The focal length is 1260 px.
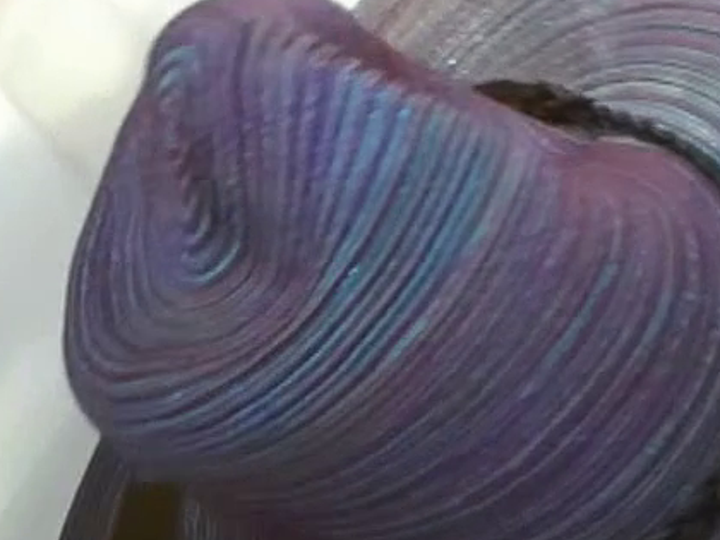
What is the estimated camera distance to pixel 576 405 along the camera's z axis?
26.6 centimetres

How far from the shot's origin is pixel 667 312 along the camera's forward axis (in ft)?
0.88

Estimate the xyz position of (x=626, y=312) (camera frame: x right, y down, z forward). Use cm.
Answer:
(5.5, 0.9, 26.6)

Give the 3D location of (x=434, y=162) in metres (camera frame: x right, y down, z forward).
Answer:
(0.015, -0.021, 0.260)

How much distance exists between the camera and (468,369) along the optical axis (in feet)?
0.86

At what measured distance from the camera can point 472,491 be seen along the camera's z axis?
0.895 feet

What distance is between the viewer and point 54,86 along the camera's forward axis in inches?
40.46

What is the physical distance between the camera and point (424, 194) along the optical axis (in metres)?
0.26

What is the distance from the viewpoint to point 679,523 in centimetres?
27.5

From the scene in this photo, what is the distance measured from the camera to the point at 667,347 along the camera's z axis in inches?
10.57

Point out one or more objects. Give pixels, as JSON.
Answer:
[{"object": "hat", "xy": [450, 333]}]
